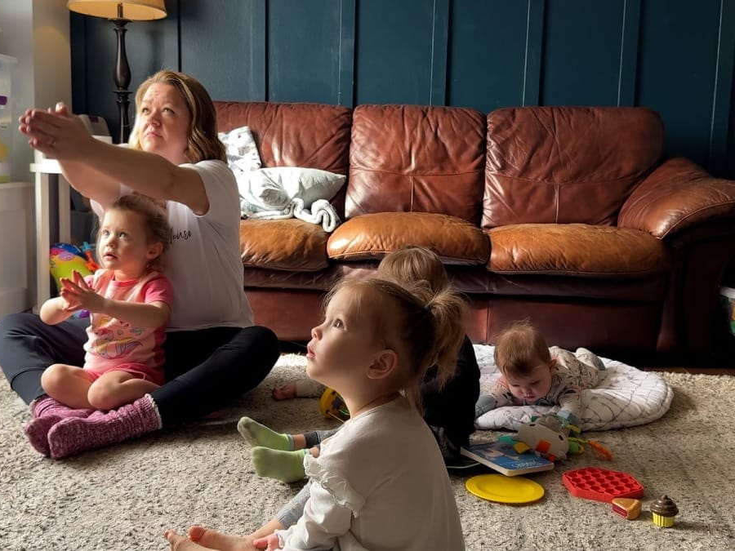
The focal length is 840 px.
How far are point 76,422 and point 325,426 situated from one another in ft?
2.04

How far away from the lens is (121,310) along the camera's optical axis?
1913 millimetres

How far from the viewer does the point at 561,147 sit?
11.8 feet

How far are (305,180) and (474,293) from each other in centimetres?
89

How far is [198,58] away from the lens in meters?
4.12

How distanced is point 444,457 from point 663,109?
2.73 metres

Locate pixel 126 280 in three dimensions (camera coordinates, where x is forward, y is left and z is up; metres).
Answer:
(2.09, 0.60, -0.01)

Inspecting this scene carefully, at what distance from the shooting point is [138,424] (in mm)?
1917

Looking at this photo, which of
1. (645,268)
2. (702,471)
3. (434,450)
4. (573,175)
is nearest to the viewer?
(434,450)

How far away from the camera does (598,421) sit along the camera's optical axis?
220cm

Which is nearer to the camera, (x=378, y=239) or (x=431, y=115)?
(x=378, y=239)

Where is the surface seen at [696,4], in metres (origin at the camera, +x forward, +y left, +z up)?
(3.88, -1.50, 1.24)

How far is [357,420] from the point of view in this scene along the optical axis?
112 centimetres

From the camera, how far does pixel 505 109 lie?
3733 mm

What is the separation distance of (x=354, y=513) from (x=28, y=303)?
295cm

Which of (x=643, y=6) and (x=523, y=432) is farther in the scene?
(x=643, y=6)

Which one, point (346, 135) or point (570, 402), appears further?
point (346, 135)

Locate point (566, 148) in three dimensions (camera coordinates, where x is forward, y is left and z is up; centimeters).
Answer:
(360, -84, 54)

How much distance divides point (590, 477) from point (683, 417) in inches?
25.6

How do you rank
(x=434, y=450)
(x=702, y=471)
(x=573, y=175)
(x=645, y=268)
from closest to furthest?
(x=434, y=450), (x=702, y=471), (x=645, y=268), (x=573, y=175)

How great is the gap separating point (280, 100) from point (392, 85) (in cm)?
55

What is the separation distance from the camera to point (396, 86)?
13.3 ft

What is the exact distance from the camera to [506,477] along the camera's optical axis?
5.99ft
